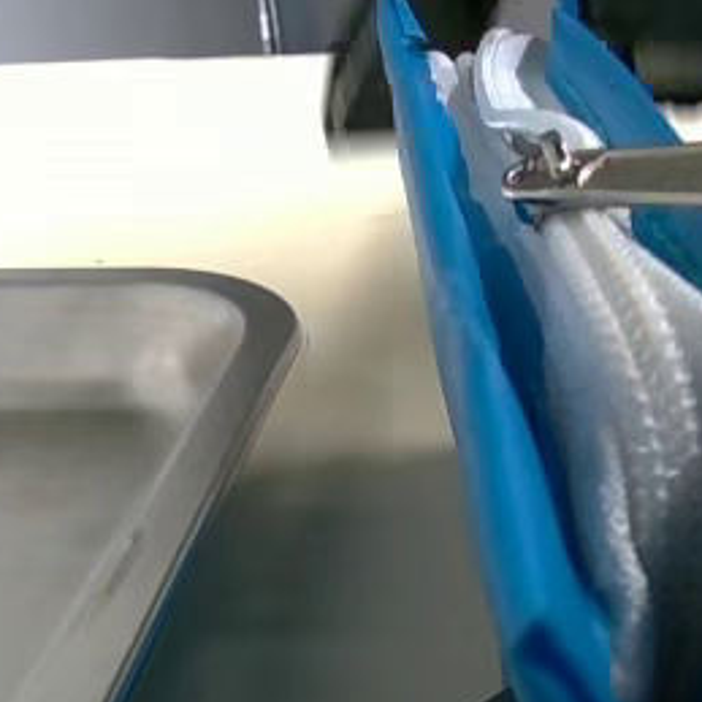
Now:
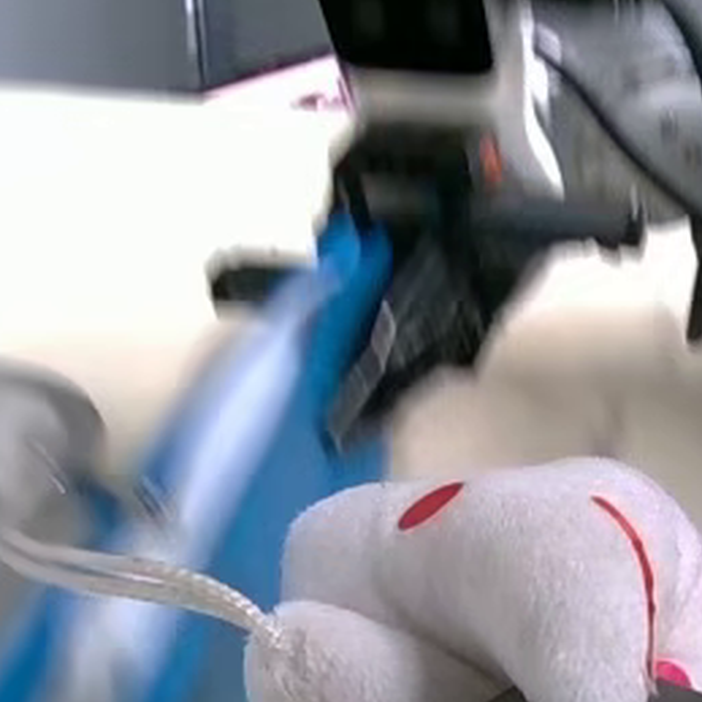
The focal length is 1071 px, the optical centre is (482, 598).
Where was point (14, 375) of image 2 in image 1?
[174, 273]
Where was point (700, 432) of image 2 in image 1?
out of view
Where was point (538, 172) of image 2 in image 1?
out of view
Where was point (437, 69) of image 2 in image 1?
out of view
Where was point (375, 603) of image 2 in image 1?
moved
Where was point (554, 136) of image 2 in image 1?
out of view
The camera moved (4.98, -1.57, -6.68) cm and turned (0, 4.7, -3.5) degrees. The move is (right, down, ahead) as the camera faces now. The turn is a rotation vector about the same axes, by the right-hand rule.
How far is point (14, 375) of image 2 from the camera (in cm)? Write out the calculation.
In image 1: (174, 273)
Lens distortion: small
With the camera's turn undone = (174, 273) rotated by (0, -4.7, 3.5) degrees = (98, 243)
Shift in y = 243 - 375 = -132 px
Pixels from centre = 243 - 598 = -355 px
Depth = (focal length · move down - pixels from centre · move ahead) / shift = (1071 · (-1.57) - (-355) · (-6.68)) / (-132) = (-1681.47 - 2371.4) / (-132) = -4052.87 / (-132) = 30.7 cm
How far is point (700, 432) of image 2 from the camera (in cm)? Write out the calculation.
In image 1: out of view, so can't triangulate
Depth ≈ 35.7 cm
